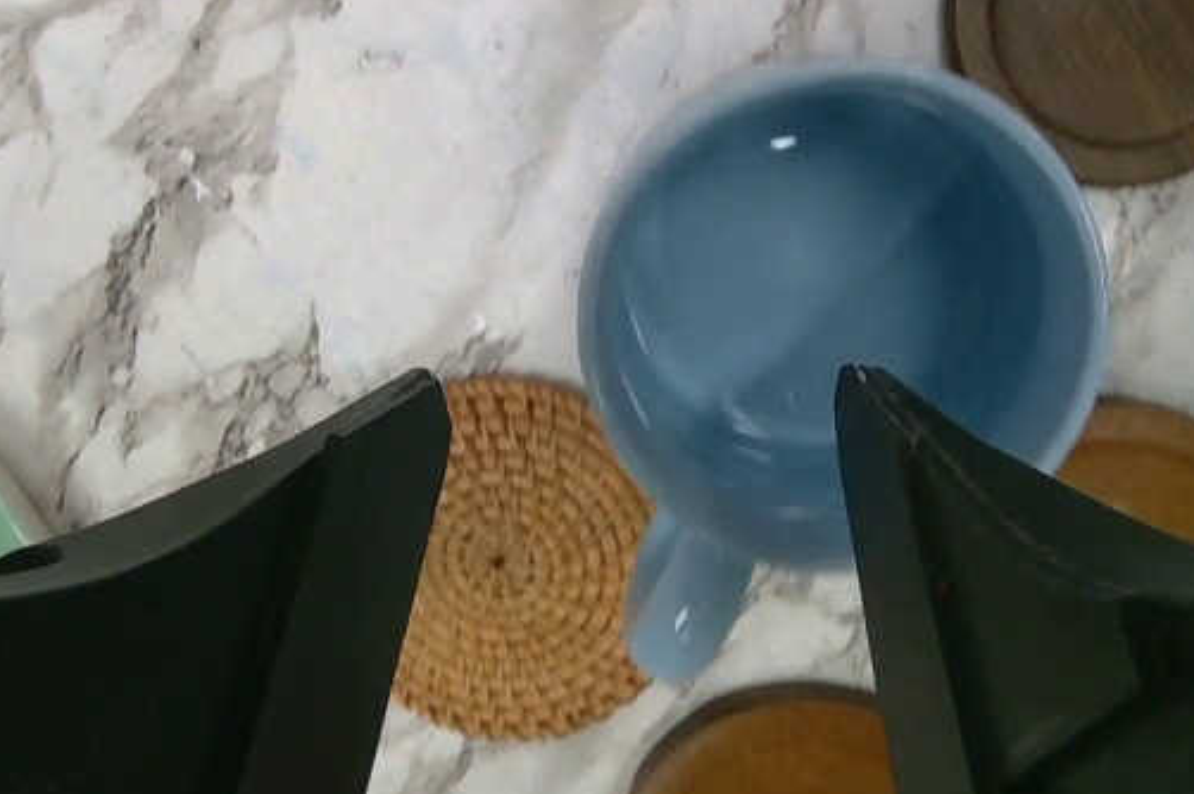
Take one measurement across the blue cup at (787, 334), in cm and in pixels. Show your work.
Physical span ≈ 8.9 cm
Endpoints: (609, 436), (1068, 175)
Span in the image = √((1068 − 609)² + (436 − 175)²) = 528 px
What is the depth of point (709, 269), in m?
0.24
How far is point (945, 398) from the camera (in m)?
0.22
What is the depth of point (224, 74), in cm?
24.9
